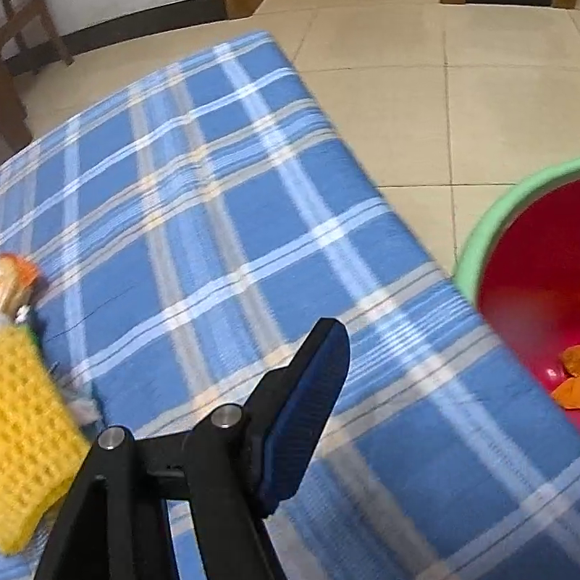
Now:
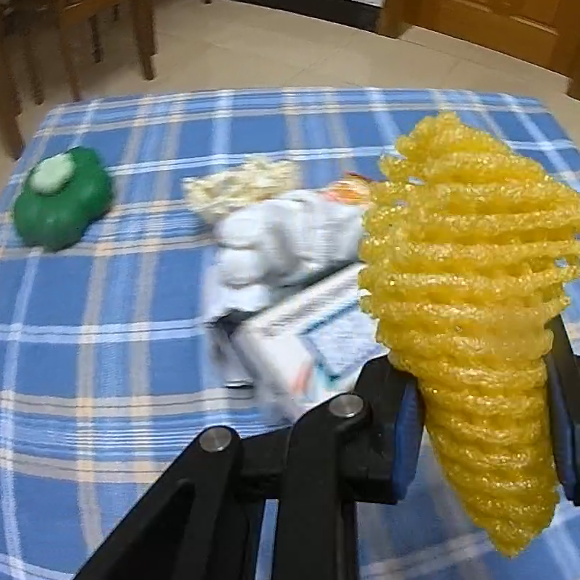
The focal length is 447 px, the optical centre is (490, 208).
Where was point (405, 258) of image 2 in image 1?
moved
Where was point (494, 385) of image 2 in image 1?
out of view
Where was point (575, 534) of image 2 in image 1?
out of view
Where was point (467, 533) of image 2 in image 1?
out of view
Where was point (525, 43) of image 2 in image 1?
out of view
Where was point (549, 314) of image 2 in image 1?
moved
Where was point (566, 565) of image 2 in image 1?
out of view
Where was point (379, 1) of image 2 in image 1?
out of view
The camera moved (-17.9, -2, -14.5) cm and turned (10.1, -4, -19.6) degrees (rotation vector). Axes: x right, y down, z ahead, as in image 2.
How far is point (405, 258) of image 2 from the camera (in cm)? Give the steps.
In image 1: it moved, so can't triangulate
Estimated depth ≈ 8.2 cm
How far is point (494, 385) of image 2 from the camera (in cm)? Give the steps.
In image 1: out of view, so can't triangulate
Estimated depth ≈ 7.9 cm
